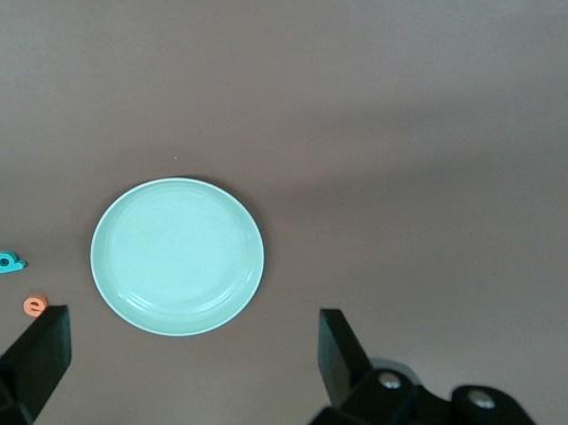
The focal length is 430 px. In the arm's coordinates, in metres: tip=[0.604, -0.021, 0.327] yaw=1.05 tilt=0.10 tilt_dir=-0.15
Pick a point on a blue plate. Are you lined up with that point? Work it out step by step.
Blue plate: pixel (175, 257)
Where the gripper would land: (203, 158)
Gap right in the image ≈ -0.036 m
Gap up in the image ≈ -0.122 m
Image right, in the arm's axes = (cos(yaw), sin(yaw)) = (cos(1.05), sin(1.05)) = (0.498, 0.867)
Image up, in the arm's axes = (-sin(yaw), cos(yaw)) = (-0.867, 0.498)
Move = gap right × image right + gap up × image up = -0.036 × (0.498, 0.867) + (-0.122) × (-0.867, 0.498) = (0.088, -0.092) m
Goal = tip + move = (0.604, -0.021) + (0.088, -0.092) = (0.692, -0.113) m
Length of the move = √(0.088² + (-0.092)²) = 0.127 m
Lined up (within 0.02 m)? 0.127 ≥ 0.02, so no
